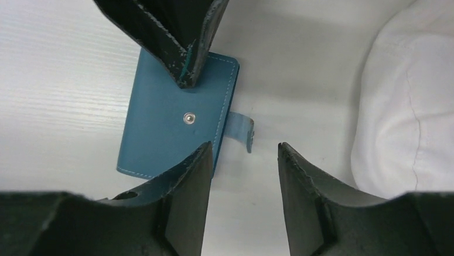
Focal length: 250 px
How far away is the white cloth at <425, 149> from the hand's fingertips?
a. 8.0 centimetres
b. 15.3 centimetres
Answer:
b
